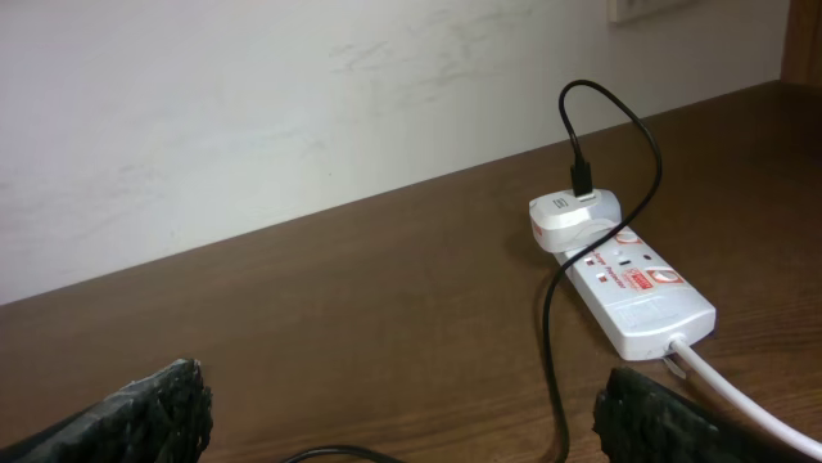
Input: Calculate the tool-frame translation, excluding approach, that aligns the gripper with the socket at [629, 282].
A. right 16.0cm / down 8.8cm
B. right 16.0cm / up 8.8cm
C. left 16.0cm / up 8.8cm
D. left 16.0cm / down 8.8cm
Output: A
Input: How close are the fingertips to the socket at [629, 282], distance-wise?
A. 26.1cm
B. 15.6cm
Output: A
